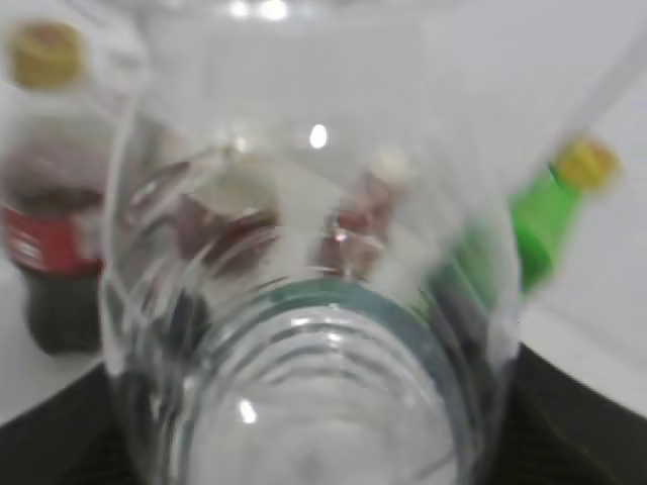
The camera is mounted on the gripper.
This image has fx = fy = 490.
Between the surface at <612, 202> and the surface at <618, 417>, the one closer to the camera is the surface at <618, 417>.
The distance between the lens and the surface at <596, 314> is 19.1 in.
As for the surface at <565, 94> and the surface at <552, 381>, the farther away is the surface at <565, 94>.
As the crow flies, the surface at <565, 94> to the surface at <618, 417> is 16.1 in.
